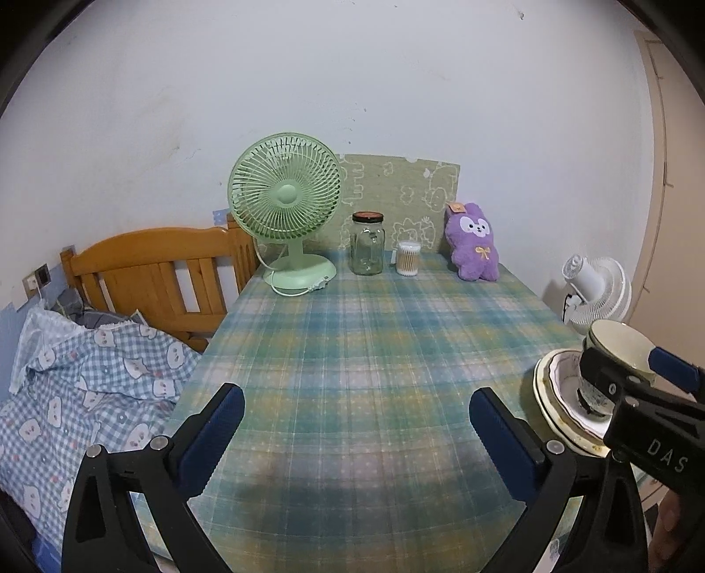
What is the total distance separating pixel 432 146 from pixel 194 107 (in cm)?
66.3

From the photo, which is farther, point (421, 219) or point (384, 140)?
point (421, 219)

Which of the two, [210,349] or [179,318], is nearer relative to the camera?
[210,349]

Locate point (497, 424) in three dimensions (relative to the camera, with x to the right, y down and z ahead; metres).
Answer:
(0.050, 0.042, 0.081)

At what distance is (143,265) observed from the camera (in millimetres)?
680

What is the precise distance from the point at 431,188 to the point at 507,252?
1.082 feet

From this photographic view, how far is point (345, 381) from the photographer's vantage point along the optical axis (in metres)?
0.347

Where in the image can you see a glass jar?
(367, 245)

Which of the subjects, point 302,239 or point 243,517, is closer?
point 243,517

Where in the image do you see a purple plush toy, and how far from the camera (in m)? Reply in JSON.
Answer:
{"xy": [473, 243], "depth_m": 0.612}

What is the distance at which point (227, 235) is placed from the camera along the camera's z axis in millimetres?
661

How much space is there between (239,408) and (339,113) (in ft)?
2.274

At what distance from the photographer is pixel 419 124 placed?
1.866 feet

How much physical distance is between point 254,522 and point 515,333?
0.493 metres

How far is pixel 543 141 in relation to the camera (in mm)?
564

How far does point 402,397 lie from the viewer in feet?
1.063

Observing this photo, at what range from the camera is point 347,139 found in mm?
588

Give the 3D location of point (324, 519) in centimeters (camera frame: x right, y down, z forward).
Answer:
(-2.8, 19.2, 18.9)

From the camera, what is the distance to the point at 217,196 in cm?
63.7

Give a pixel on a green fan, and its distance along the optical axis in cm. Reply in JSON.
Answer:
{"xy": [286, 207], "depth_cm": 44.0}
